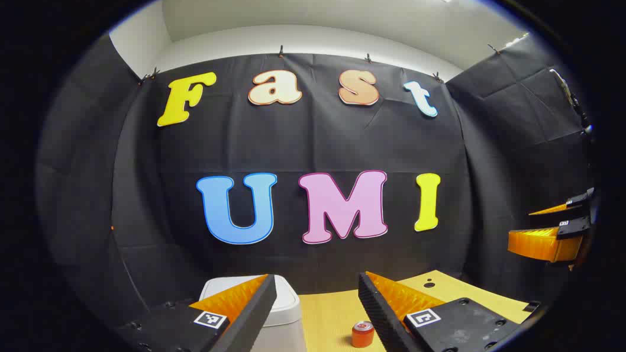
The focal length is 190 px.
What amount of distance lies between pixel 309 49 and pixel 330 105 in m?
0.471

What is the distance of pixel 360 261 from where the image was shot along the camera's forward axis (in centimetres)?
72.4

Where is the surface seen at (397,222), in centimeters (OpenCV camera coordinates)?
(37.1, 22.5, 74.4)

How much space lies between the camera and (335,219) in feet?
2.393

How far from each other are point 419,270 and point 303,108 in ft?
3.431

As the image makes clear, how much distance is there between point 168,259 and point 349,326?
2.791 ft

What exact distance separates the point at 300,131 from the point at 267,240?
20.70 inches

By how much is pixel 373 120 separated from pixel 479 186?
713 mm

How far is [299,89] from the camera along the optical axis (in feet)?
2.624

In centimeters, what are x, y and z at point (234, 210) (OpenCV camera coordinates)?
(-31.6, 15.1, 69.7)

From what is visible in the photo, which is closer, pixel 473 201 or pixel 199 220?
pixel 199 220

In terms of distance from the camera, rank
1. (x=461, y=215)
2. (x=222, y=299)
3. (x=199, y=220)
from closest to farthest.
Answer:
1. (x=222, y=299)
2. (x=199, y=220)
3. (x=461, y=215)

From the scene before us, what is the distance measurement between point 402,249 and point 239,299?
2.774 ft

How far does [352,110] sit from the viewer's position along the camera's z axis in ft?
2.608

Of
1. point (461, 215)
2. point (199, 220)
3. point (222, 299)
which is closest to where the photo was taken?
point (222, 299)

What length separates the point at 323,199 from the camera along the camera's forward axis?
73.5cm

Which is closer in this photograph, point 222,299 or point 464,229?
point 222,299

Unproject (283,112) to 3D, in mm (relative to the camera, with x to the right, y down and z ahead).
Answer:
(-129, -316, 773)

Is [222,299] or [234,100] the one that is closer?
[222,299]

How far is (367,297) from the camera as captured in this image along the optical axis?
0.098 meters

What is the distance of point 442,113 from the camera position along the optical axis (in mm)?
817

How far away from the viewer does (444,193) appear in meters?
0.764

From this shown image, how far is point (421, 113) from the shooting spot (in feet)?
2.655
